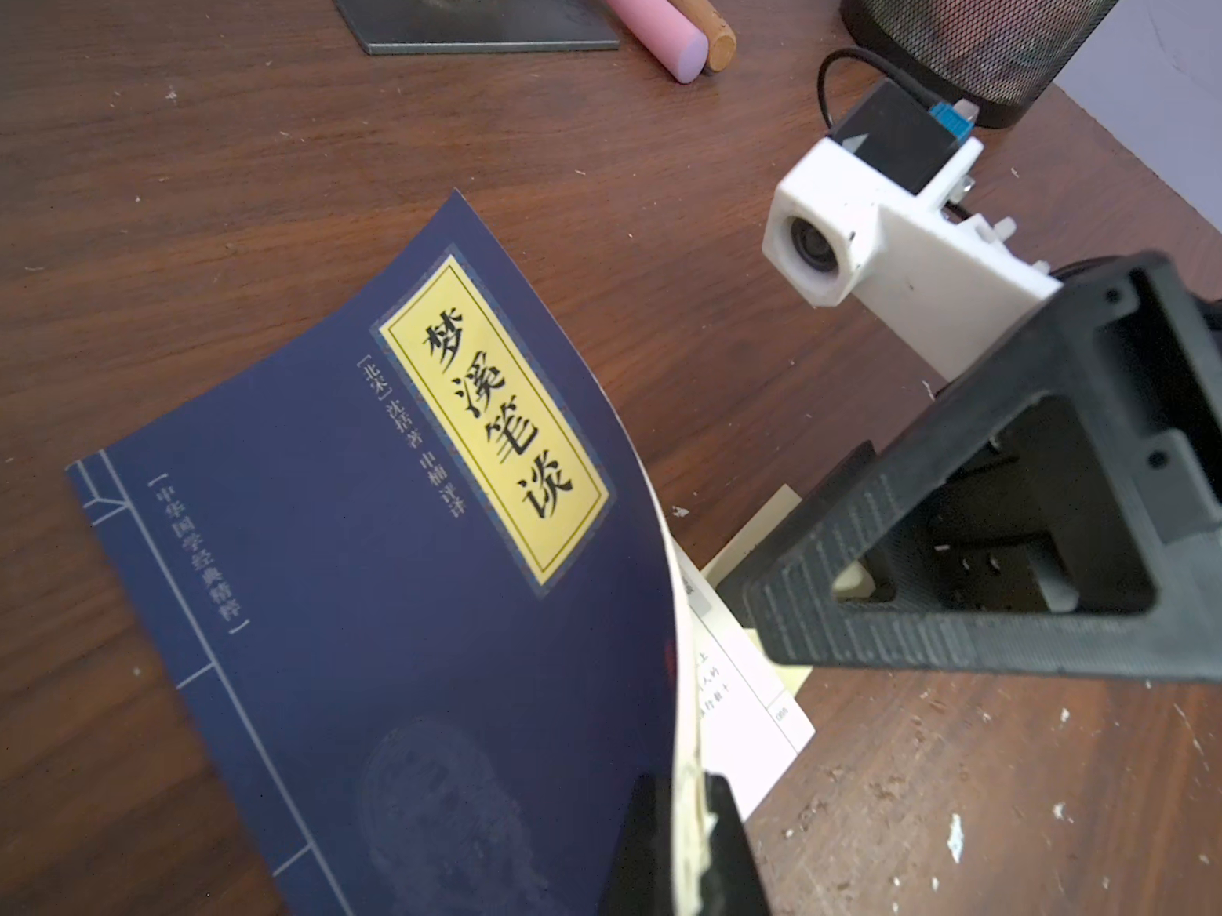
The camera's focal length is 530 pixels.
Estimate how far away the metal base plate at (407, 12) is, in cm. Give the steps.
Real size ≈ 13.6 cm
Edges: (343, 14), (600, 14)
Size in pixels = 600 - 343 = 257 px
Depth = focal length * real size / size in pixels = 530 * 13.6 / 257 = 28.0 cm
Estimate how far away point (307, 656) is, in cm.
13.3
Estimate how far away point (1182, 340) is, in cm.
8.8
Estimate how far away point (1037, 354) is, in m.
0.092
